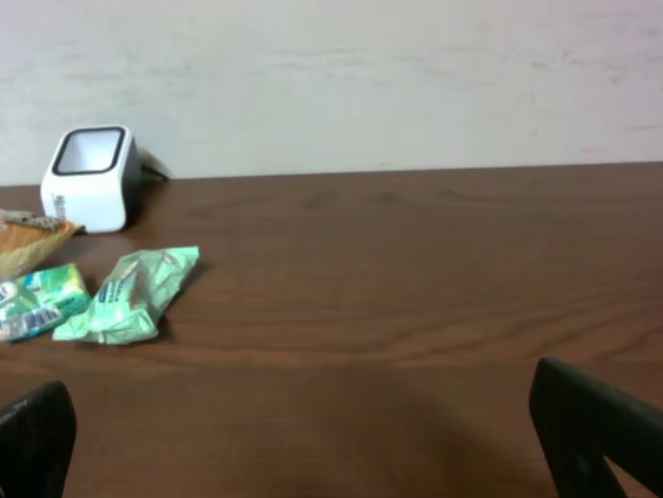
Tell me the along-axis distance from the gripper's tips to the white barcode scanner near (93,174).

around 392 millimeters

In the left-right direction, how far is the white barcode scanner near (93,174) from the fingers?

213 millimeters to the left

